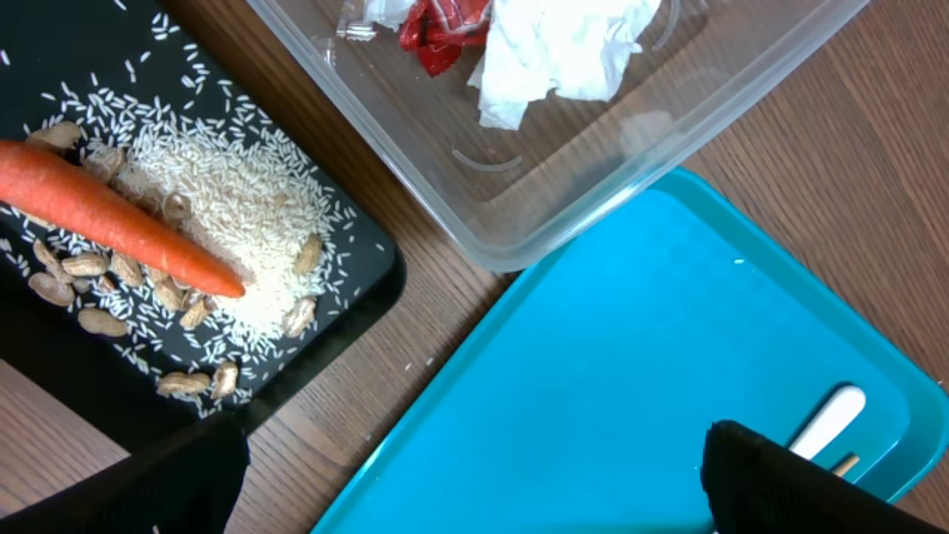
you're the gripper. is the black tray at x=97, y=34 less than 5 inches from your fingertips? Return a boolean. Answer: false
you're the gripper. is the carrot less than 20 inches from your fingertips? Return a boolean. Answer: true
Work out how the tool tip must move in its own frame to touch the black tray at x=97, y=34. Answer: 7.4 inches left, 2.8 inches up, 7.6 inches forward
